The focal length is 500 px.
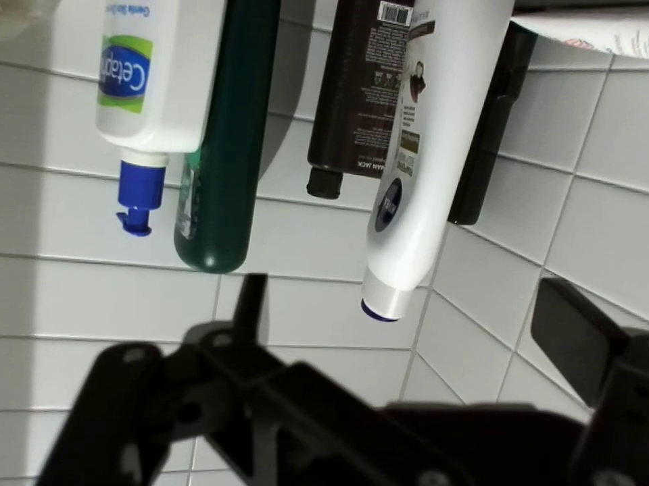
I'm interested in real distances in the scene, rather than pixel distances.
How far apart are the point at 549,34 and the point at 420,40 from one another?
9.2cm

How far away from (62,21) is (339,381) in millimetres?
403

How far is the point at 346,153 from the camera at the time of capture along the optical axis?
376mm

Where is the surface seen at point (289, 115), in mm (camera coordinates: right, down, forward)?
(-30, -108, 417)

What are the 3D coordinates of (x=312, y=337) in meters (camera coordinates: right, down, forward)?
(-0.012, 0.095, 0.494)

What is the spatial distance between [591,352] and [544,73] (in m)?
0.322

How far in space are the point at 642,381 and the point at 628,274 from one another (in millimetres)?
260

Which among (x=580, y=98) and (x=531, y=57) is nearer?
(x=580, y=98)

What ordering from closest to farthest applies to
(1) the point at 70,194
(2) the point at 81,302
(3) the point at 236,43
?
(3) the point at 236,43 → (1) the point at 70,194 → (2) the point at 81,302

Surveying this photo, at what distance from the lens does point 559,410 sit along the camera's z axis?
14.36 inches

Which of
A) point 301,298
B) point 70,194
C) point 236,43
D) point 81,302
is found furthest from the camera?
point 301,298

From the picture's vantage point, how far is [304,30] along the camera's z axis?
39.7cm

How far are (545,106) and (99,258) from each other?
1.246 feet

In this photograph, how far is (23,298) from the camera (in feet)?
1.318

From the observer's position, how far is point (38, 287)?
40.3cm

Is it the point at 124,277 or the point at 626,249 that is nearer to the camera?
the point at 626,249

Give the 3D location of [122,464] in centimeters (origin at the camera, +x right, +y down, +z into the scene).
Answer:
(-3.2, 3.5, 7.8)

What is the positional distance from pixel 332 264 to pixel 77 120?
248mm

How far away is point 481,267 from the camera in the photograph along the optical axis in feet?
1.460

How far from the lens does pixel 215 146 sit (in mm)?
332

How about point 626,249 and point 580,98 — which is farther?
point 580,98

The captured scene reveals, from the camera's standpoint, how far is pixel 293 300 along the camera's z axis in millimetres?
474

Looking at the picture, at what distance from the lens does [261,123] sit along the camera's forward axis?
342 mm
